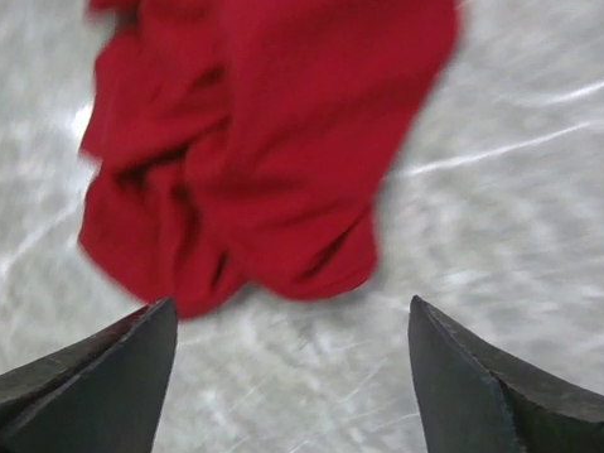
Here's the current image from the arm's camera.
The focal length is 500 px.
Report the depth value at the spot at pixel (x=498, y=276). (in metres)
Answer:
0.288 m
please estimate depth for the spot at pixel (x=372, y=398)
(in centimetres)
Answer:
28.7 cm
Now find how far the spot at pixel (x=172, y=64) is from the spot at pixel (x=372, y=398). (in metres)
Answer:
0.220 m
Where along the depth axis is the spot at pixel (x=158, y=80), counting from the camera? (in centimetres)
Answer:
28.9 cm
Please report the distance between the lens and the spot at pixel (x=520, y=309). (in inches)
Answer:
11.2 in
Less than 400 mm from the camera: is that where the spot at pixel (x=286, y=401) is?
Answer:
yes
